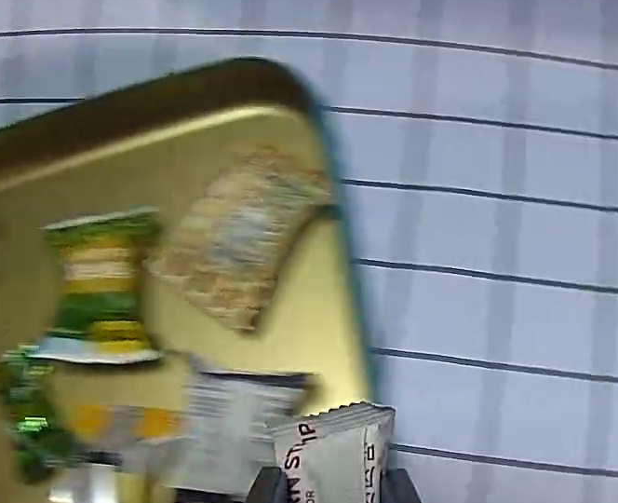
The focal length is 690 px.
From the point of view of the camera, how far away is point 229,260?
0.269 m

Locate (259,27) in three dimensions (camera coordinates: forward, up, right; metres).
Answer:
(0.315, 0.106, -0.024)

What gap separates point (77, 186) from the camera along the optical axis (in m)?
0.318

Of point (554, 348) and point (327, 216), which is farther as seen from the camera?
point (327, 216)

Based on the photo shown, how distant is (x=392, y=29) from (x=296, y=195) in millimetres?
94

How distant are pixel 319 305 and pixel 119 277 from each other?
80mm

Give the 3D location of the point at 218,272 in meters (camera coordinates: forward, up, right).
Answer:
(0.270, -0.008, -0.036)

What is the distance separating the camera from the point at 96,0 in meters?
0.321

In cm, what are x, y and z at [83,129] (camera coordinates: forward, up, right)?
(31.3, 5.9, -10.6)

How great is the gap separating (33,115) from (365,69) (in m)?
0.155

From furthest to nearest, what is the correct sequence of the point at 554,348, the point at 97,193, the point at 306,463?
1. the point at 97,193
2. the point at 554,348
3. the point at 306,463

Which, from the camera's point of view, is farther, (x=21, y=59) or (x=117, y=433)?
(x=21, y=59)

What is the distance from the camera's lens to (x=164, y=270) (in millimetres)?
281

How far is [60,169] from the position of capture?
1.064 feet

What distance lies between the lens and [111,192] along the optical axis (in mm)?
313

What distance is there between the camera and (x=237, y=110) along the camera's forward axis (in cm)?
31.1

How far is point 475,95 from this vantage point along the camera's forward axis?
0.295 meters

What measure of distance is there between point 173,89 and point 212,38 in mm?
38

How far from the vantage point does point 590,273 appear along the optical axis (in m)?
0.257

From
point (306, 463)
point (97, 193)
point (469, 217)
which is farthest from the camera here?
point (97, 193)

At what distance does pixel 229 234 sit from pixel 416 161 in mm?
85

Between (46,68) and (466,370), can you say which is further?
(46,68)

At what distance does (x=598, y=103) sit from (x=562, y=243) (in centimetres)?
7.1
